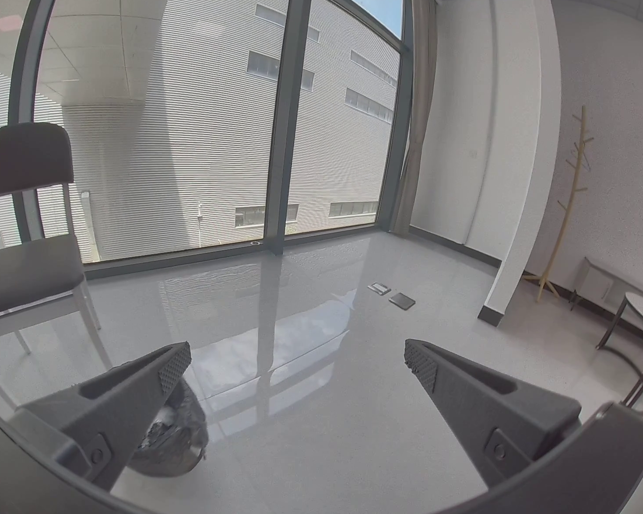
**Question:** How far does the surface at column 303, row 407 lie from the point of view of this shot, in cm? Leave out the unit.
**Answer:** 65.6

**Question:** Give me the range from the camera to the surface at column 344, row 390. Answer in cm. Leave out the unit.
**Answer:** 73.5

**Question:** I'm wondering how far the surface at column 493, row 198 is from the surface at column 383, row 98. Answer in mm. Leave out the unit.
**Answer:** 1515

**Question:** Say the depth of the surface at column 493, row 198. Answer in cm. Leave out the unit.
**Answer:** 197.3

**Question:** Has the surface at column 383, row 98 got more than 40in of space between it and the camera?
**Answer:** yes

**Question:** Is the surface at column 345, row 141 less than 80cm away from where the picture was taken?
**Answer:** no

